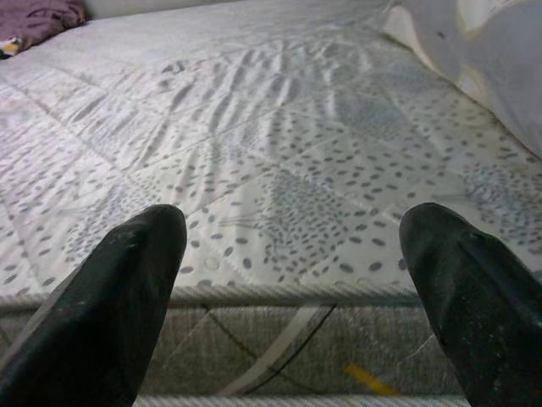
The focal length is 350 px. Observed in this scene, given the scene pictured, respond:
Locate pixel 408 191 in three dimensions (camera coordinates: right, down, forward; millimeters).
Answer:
(102, -9, 261)

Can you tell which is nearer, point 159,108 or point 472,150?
point 472,150

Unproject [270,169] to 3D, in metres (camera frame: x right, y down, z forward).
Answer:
(-0.002, -0.030, 0.301)

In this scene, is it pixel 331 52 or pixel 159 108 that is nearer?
pixel 159 108

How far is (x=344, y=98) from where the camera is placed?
1.380 ft

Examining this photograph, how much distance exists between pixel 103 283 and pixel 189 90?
487mm

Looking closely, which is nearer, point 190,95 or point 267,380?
point 267,380

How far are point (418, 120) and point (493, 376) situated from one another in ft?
1.118

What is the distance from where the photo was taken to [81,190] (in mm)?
312

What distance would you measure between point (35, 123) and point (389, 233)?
0.494 metres

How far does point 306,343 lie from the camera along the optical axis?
0.195m

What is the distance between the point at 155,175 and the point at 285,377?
20.6 centimetres

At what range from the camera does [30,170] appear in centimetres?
35.9

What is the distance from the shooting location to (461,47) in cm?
38.0

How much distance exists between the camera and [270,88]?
0.473 m

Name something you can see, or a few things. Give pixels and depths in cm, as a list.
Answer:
- purple cloth [34, 22]: 110.9 cm

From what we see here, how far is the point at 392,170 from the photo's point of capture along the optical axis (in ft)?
0.937

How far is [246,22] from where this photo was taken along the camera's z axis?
0.895m
